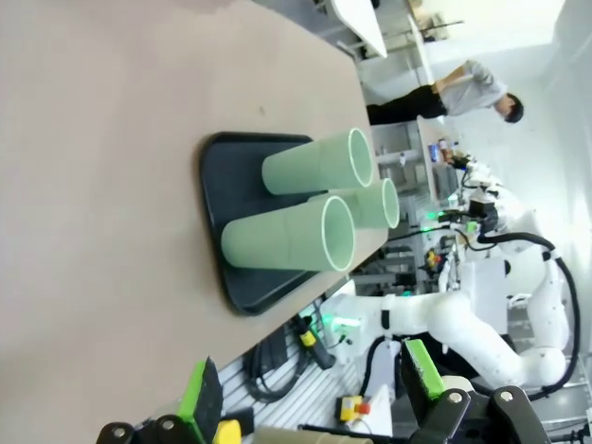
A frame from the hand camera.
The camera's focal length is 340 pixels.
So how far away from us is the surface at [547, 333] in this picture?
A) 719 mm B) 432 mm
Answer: A) 719 mm
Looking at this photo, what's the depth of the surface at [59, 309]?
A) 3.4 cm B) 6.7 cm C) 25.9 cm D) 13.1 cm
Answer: C) 25.9 cm
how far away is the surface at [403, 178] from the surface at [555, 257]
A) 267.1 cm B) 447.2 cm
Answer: A) 267.1 cm
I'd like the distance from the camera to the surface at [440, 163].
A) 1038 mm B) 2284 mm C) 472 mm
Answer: B) 2284 mm
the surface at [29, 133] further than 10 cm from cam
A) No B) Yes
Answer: B) Yes
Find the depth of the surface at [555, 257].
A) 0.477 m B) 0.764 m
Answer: B) 0.764 m
